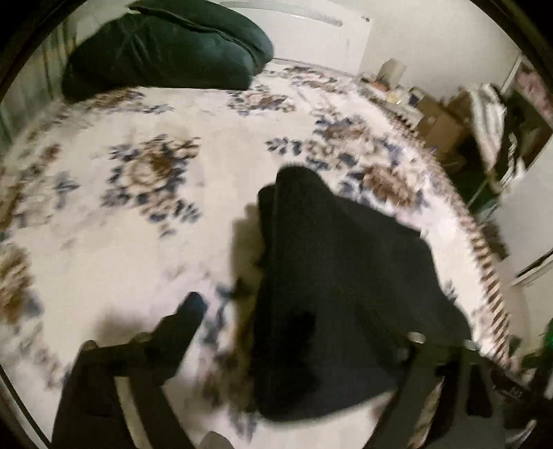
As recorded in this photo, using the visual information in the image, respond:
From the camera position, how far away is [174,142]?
15.46 inches

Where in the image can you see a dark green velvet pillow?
[162,48]

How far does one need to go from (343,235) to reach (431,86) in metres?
2.026

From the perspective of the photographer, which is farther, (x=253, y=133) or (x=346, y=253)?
(x=253, y=133)

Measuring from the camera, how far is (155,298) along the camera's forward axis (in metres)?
0.240

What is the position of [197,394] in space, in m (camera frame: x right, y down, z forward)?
(-0.099, 0.196, 0.191)

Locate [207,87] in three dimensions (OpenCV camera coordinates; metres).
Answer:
(-0.234, -0.480, 0.545)

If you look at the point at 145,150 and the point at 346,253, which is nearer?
the point at 346,253

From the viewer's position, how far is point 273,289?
213 millimetres

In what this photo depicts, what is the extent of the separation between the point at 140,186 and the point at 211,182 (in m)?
0.136

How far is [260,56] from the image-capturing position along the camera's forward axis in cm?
60.8

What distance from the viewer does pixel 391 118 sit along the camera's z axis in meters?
0.760

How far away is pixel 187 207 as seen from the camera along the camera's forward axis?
0.320 meters

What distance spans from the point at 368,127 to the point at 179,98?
628 mm

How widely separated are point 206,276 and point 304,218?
0.498 feet

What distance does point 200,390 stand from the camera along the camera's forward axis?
0.640ft

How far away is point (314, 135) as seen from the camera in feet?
1.664

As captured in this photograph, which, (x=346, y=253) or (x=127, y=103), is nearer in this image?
(x=346, y=253)
